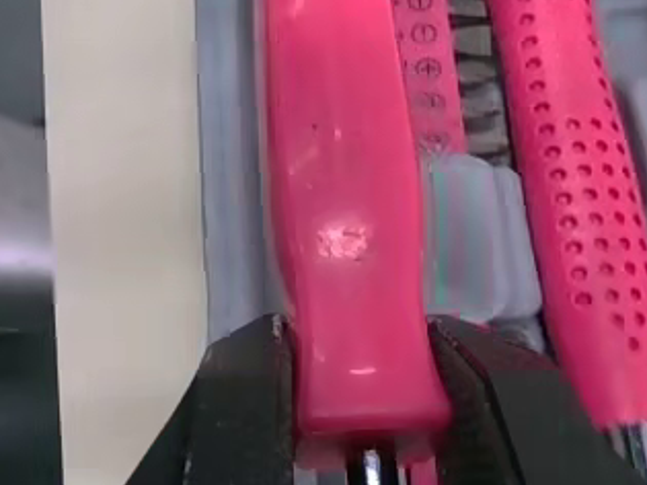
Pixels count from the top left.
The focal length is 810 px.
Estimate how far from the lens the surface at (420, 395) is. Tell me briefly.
The z-distance from the camera to the surface at (420, 395) is 86 millimeters.
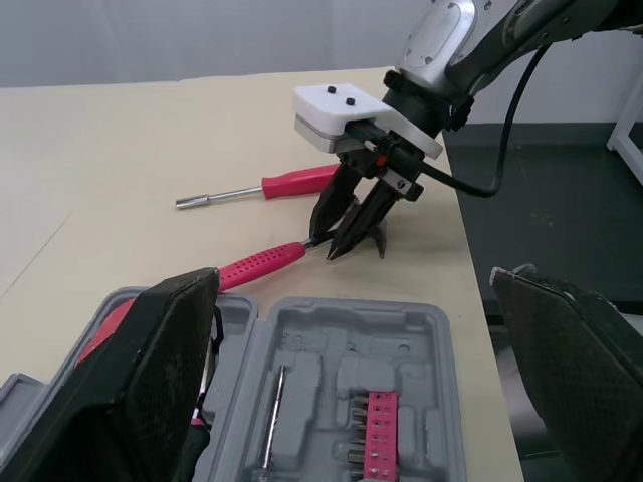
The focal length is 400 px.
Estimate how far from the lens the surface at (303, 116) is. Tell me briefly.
The z-distance from the camera to the surface at (303, 116) is 238 millimeters.
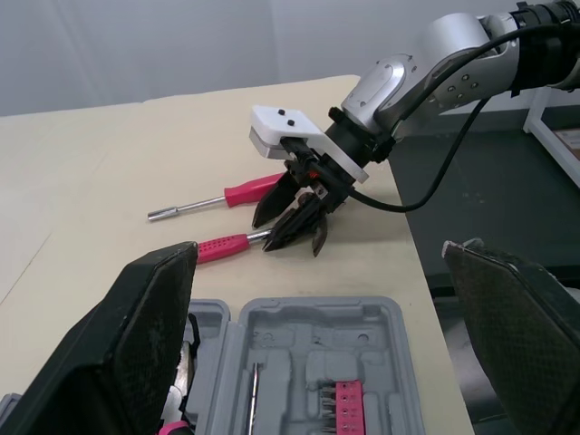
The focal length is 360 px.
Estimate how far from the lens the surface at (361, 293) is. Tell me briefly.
The z-distance from the camera to the surface at (361, 293) is 284 millimeters.
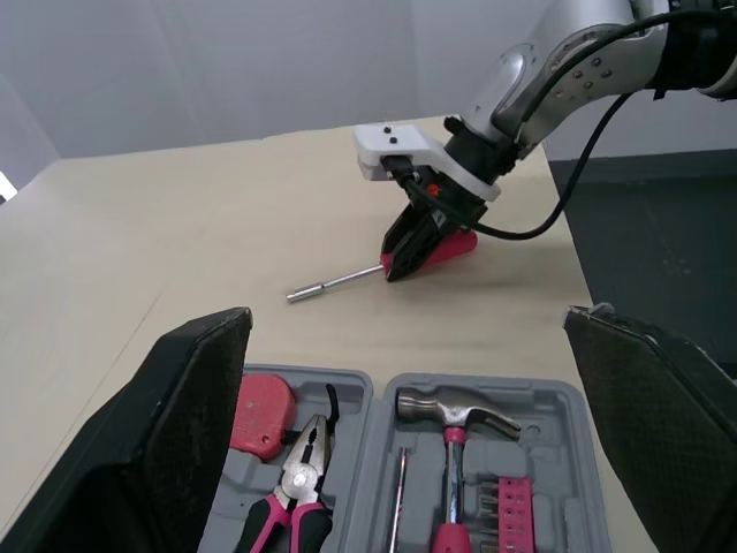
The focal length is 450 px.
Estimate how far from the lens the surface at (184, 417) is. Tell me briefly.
The z-distance from the camera to the surface at (184, 417) is 65 millimeters.
